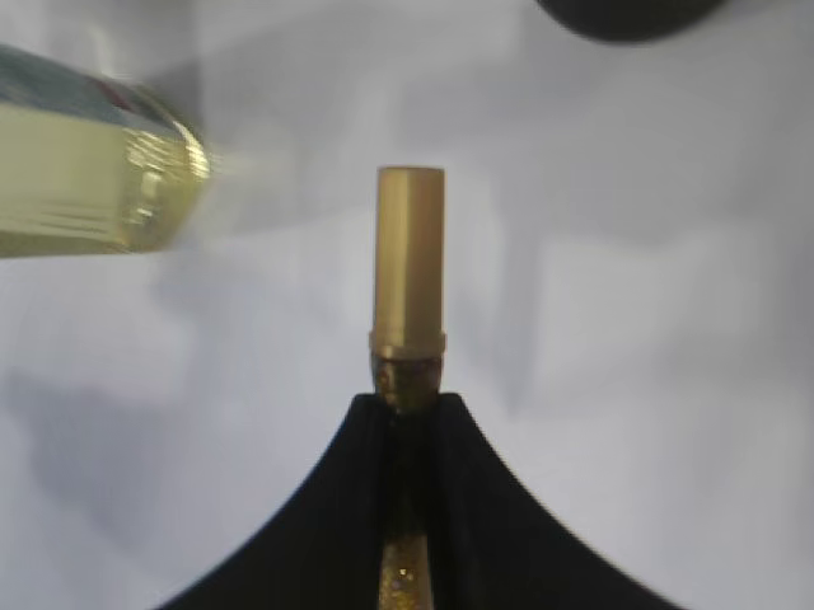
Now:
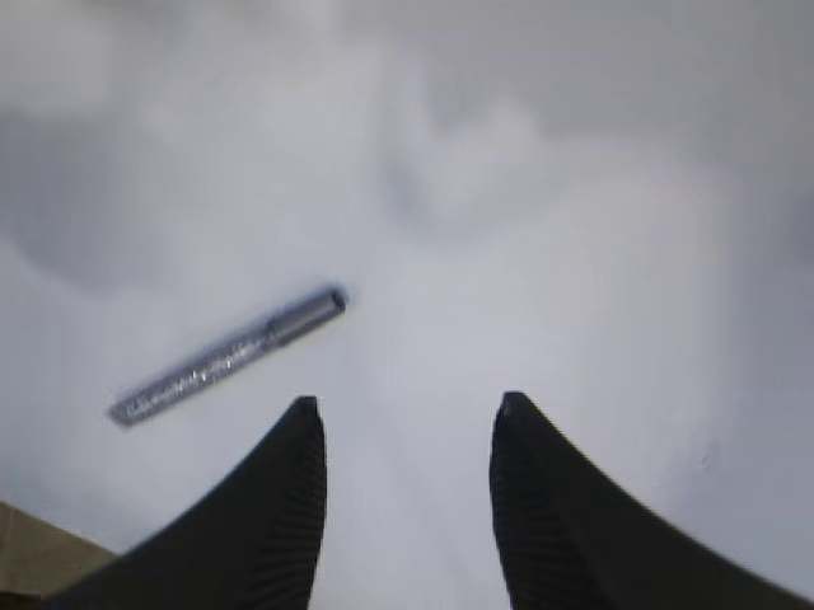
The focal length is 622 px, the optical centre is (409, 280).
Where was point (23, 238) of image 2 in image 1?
[60, 477]
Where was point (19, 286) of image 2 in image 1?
[49, 522]
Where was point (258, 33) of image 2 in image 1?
[303, 325]
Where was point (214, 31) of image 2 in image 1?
[263, 317]
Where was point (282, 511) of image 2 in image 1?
on the gripper
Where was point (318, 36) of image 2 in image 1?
[358, 336]
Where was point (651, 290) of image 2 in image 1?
out of view
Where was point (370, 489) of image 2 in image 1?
out of view
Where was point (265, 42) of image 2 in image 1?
[308, 334]
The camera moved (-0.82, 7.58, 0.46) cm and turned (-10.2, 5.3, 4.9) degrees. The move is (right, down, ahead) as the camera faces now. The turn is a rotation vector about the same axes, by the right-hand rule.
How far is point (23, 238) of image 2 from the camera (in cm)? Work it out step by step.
Match in image 1: (60, 477)
Lens distortion: small
Without the rotation = (60, 477) rotated by (10.2, -5.3, -4.9) degrees = (12, 399)
Shift in y = 399 - 238 = 161 px
Pixels from centre = 399 - 280 = 119 px
Depth = (focal length · move down - pixels from centre · move ahead) / shift = (622 · 7.58 - 119 · 0.46) / 161 = (4714.76 - 54.74) / 161 = 4660.02 / 161 = 28.9 cm
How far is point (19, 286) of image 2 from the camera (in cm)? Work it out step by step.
Match in image 1: (49, 522)
Lens distortion: small
Without the rotation = (49, 522) rotated by (10.2, -5.3, -4.9) degrees = (9, 443)
Shift in y = 443 - 286 = 157 px
Pixels from centre = 443 - 280 = 163 px
Depth = (focal length · move down - pixels from centre · move ahead) / shift = (622 · 7.58 - 163 · 0.46) / 157 = (4714.76 - 74.98) / 157 = 4639.78 / 157 = 29.6 cm
